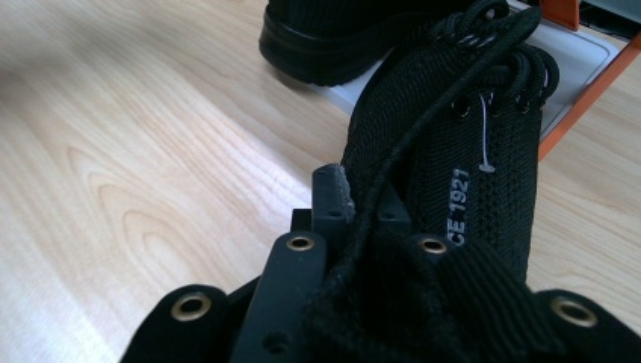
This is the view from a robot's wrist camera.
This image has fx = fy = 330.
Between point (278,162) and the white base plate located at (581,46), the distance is 320 millimeters.
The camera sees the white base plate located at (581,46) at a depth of 319 millimeters.
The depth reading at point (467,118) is 123 millimeters.
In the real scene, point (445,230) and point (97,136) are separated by 246 millimeters, point to point.
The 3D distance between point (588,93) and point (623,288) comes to 117 millimeters.
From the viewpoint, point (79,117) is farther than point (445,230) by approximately 143 millimeters.
